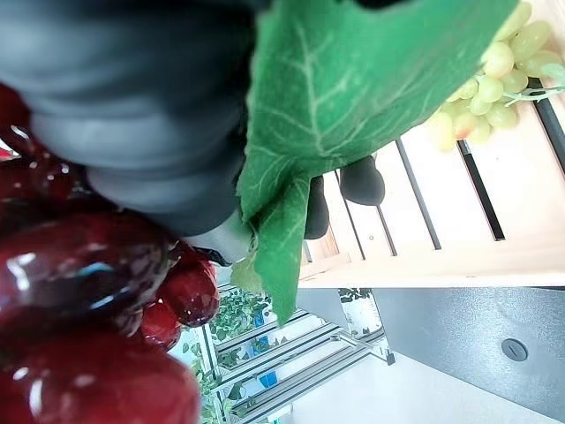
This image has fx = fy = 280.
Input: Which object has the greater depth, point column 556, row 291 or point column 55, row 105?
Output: point column 556, row 291
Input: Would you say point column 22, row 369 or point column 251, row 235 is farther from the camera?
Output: point column 251, row 235
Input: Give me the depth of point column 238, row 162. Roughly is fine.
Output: 3 in
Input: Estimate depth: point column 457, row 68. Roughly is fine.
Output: 3 in
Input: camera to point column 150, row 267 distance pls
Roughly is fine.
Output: 3 in
